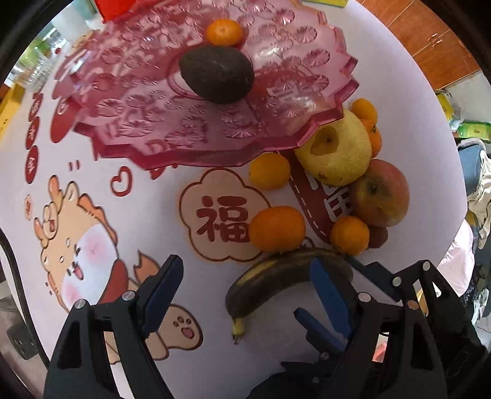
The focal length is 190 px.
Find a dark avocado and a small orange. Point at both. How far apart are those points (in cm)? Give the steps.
Dark avocado: pixel (218, 74), depth ≈ 12.1 cm
Small orange: pixel (276, 229), depth ≈ 13.8 cm
Difference in the image plane ≈ 13.0 cm
Depth difference = 13.8 - 12.1 = 1.7 cm
Straight-line distance = √(difference in the image plane² + depth difference²) = √(13.0² + 1.7²) = 13.1 cm
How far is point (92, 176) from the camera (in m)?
0.158
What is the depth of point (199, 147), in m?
0.106
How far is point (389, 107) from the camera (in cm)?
19.4
